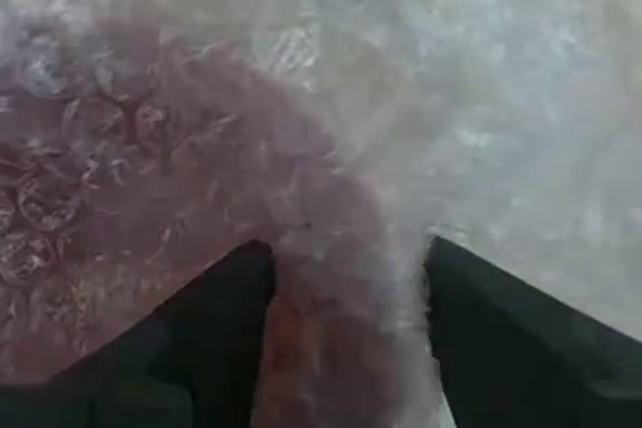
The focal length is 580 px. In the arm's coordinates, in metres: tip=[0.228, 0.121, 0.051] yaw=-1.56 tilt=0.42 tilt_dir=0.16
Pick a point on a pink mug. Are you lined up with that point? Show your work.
Pink mug: pixel (54, 222)
Where the gripper would land: (339, 254)
Offset right in the image ~ -0.059 m
Offset up in the image ~ 0.007 m
Image right, in the arm's axes = (cos(yaw), sin(yaw)) = (cos(-1.56), sin(-1.56)) = (0.011, -1.000)
Image up, in the arm's axes = (-sin(yaw), cos(yaw)) = (1.000, 0.011)
Move = offset right * image right + offset up * image up = -0.059 * (0.011, -1.000) + 0.007 * (1.000, 0.011) = (0.006, 0.059) m
New position = tip + move = (0.228, 0.121) + (0.006, 0.059) = (0.234, 0.180) m
Length of the move = sqrt(0.006**2 + 0.059**2) = 0.059 m
Lined up (within 0.02 m)? 0.059 >= 0.02, so no
